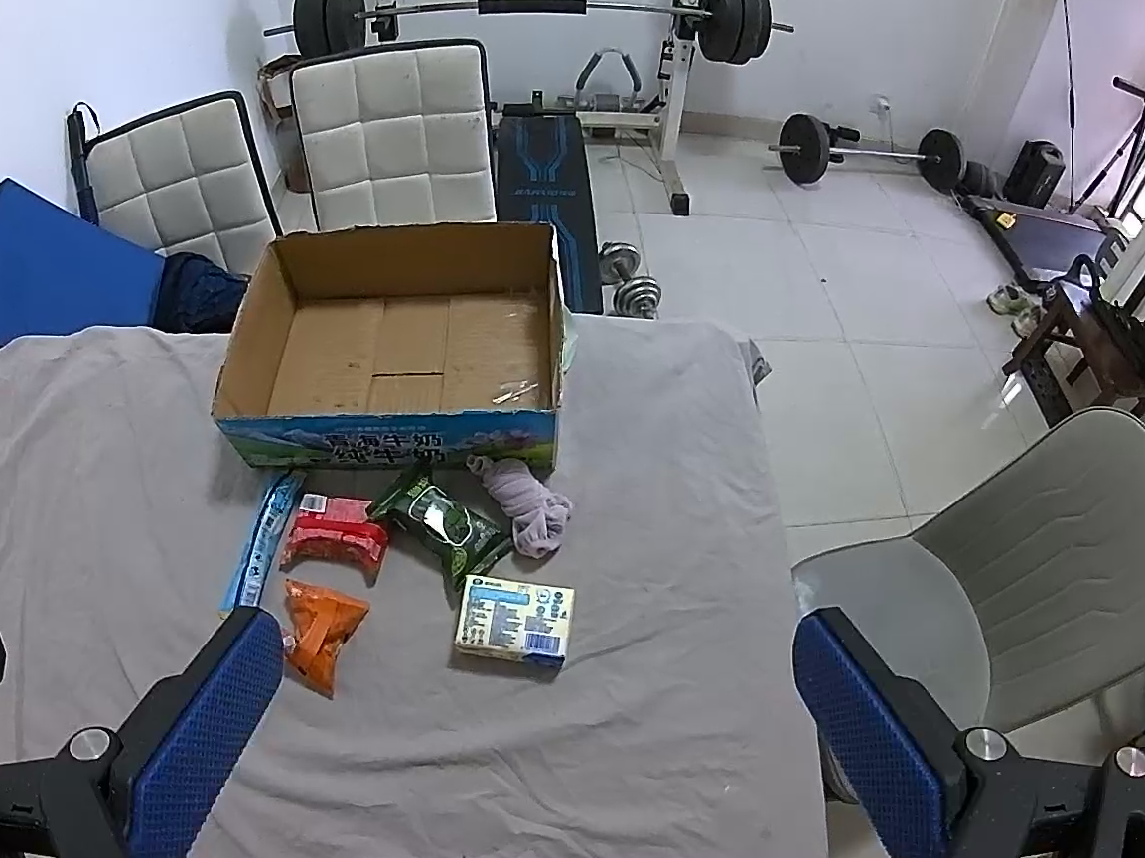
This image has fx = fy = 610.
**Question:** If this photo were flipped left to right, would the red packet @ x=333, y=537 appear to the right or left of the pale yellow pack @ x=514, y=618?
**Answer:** right

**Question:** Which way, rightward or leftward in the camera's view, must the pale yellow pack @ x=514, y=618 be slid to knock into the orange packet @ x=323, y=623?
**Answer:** leftward

